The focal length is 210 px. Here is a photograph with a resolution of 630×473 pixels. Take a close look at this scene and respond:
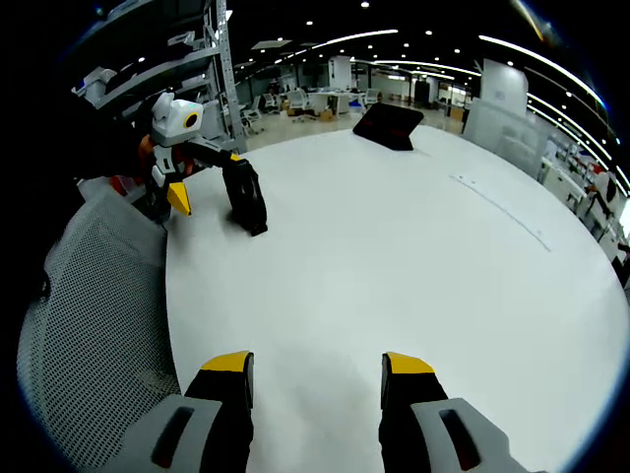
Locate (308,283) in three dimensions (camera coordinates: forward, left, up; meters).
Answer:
(0.213, 0.009, -0.033)

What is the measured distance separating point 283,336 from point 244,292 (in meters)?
0.067

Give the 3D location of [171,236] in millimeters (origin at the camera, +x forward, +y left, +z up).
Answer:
(288, 244, 23)

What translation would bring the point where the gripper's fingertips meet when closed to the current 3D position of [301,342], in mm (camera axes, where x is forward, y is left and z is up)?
(44, 18, -18)

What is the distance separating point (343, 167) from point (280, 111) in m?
4.726

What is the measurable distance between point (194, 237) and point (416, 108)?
5.574 meters

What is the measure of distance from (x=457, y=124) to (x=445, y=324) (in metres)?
5.199

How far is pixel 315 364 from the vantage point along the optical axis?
15.6 cm

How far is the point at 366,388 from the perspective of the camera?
137mm

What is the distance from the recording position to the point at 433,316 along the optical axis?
17.4 centimetres

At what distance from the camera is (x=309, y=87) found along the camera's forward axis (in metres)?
4.112

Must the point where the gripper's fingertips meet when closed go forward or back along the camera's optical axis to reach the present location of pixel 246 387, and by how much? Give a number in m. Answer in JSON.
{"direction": "back", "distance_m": 0.056}

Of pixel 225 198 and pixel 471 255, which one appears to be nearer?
pixel 471 255

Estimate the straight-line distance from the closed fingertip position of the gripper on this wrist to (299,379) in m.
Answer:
0.051

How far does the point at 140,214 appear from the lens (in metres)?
0.273

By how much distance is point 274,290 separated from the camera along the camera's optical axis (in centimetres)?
20.9

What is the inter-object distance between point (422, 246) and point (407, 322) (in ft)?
0.349

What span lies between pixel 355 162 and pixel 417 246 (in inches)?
9.96

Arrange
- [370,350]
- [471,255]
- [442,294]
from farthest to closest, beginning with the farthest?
[471,255] > [442,294] > [370,350]

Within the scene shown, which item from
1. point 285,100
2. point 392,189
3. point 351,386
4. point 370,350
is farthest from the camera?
point 285,100

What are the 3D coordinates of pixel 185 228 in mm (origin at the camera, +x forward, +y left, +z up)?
(300, 222, 38)

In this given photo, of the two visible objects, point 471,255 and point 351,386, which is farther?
point 471,255

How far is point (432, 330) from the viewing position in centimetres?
16.4

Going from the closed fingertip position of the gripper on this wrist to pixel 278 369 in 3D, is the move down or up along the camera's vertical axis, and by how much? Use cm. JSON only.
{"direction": "down", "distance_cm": 3.7}

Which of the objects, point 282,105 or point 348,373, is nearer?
point 348,373

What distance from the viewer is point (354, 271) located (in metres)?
0.219

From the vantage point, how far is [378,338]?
166 mm
